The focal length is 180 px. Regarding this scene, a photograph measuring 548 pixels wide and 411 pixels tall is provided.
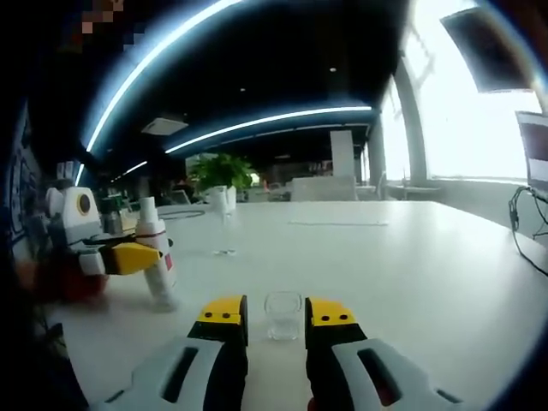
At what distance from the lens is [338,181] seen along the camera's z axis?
3.831 feet

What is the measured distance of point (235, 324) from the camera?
6.9cm

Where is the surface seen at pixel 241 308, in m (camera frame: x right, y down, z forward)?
(-0.022, 0.052, 0.085)

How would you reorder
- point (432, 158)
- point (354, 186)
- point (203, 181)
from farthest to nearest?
point (432, 158) > point (354, 186) > point (203, 181)

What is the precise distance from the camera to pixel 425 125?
138.0 cm

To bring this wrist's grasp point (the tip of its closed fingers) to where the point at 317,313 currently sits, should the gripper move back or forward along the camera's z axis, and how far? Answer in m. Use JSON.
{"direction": "back", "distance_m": 0.047}

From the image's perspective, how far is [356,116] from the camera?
3.936 meters

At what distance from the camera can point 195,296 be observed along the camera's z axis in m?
0.177

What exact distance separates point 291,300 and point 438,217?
1.954ft

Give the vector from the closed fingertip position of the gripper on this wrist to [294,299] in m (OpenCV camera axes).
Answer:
(0.002, 0.037, 0.047)

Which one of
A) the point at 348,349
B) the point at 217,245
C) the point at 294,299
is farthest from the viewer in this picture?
the point at 217,245

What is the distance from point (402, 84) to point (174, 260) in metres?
3.020

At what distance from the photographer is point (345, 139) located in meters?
5.044

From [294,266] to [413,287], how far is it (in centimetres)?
16.9

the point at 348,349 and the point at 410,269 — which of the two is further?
the point at 410,269

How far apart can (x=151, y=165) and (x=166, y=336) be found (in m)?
6.083

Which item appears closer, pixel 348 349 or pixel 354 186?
pixel 348 349

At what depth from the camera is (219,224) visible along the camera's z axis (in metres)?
0.593

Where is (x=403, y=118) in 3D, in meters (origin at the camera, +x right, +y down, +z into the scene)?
(1.785, -1.367, 1.977)

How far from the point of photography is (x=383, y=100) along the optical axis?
2.958m

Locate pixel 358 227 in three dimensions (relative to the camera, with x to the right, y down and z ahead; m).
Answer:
(0.199, 0.042, 0.448)

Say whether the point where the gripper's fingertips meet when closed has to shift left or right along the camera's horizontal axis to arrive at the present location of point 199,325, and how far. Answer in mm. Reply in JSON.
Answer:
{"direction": "left", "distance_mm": 48}

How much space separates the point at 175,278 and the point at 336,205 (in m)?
0.839

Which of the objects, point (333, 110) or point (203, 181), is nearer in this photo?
point (203, 181)

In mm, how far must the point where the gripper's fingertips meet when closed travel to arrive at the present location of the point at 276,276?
107

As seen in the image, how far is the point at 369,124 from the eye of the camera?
4.330 metres

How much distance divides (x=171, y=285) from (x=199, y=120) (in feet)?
14.173
